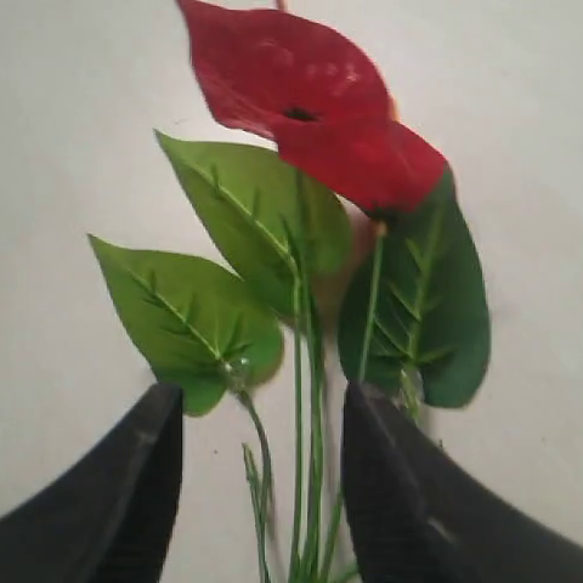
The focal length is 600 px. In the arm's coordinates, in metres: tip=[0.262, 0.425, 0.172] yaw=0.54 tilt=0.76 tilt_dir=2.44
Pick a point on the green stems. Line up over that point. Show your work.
Green stems: pixel (316, 475)
Where the gripper would land: (369, 465)
Gap right in the picture ≈ -0.025 m
Gap up in the picture ≈ -0.005 m
Picture right, in the arm's axes = (cos(yaw), sin(yaw)) = (cos(0.54), sin(0.54)) = (0.858, 0.514)
Picture up, in the arm's axes = (-sin(yaw), cos(yaw)) = (-0.514, 0.858)
Move = gap right × picture right + gap up × picture up = -0.025 × (0.858, 0.514) + (-0.005) × (-0.514, 0.858) = (-0.019, -0.017) m
Goal = tip + move = (0.262, 0.425) + (-0.019, -0.017) = (0.243, 0.408) m
Distance to move = √((-0.019)² + (-0.017)²) = 0.025 m
Lined up before the move (within 0.02 m)? 0.025 ≥ 0.02, so no
